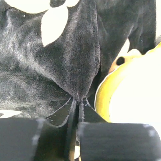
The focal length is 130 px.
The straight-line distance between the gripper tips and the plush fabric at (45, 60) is 9.3 cm.
